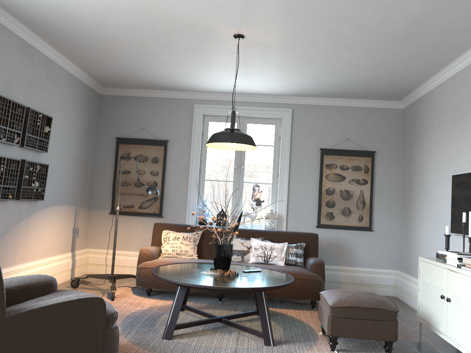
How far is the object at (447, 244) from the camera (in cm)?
340.1
